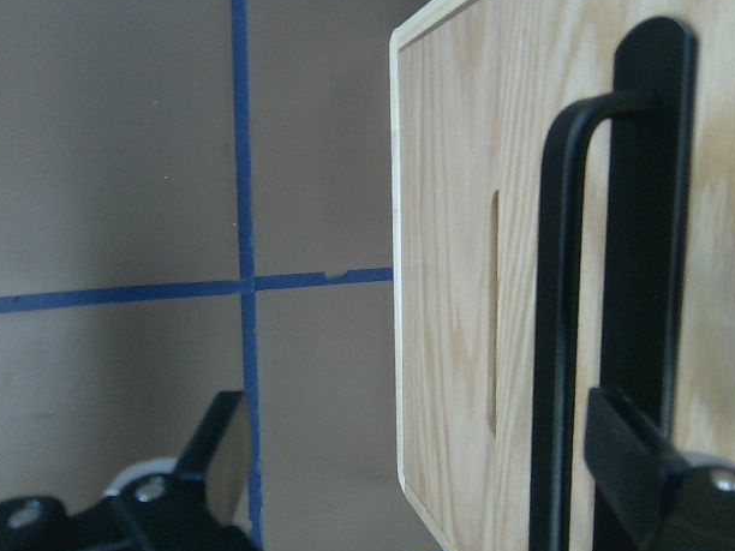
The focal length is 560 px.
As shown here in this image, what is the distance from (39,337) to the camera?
0.352 metres

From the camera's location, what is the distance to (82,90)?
0.339 meters

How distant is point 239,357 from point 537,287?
26.3 cm

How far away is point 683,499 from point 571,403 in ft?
0.226

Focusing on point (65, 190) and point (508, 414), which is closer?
point (508, 414)

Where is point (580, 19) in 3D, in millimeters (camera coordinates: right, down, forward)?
(76, -92, 198)

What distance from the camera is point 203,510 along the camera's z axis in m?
0.097

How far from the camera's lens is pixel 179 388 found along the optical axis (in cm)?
38.0

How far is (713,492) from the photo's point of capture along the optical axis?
0.097 metres

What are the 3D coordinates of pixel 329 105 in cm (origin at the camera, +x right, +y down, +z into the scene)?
(-2.6, -11.6, 38.2)

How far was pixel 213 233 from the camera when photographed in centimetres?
37.2

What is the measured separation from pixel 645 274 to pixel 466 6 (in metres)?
0.175

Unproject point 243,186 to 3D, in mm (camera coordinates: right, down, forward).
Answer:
(-82, -59, 373)

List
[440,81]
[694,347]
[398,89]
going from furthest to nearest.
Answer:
[398,89] → [440,81] → [694,347]

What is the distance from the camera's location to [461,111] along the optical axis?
0.954ft

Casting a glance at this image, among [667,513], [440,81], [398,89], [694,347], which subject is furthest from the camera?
[398,89]

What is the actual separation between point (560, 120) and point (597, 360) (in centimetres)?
8.4

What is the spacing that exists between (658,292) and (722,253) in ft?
0.064

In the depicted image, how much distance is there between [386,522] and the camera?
44.1 cm

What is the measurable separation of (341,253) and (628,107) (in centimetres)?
25.8

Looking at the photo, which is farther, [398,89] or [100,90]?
[398,89]

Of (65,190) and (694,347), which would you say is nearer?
(694,347)

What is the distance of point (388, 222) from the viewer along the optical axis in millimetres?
406
